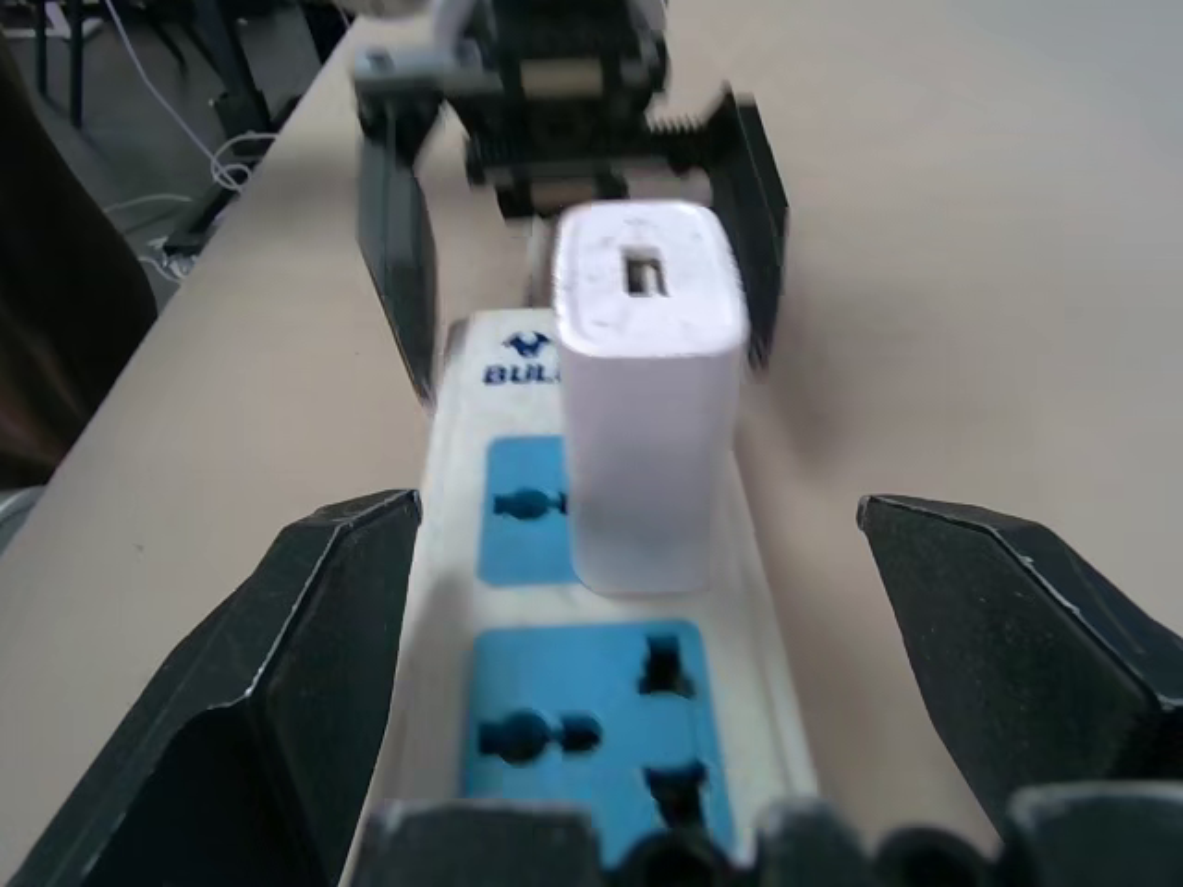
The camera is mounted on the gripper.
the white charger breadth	2.2 cm.
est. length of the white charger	5.9 cm.
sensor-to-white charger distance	9.1 cm.
